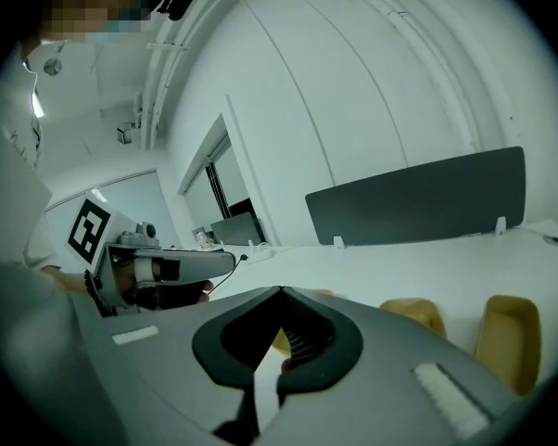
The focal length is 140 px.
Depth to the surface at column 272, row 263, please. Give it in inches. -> 25.5
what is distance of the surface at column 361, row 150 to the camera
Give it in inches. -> 18.1
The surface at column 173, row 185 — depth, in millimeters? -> 2189
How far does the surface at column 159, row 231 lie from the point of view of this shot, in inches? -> 78.6
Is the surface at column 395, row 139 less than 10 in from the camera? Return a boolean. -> False
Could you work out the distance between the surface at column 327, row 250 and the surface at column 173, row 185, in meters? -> 2.808
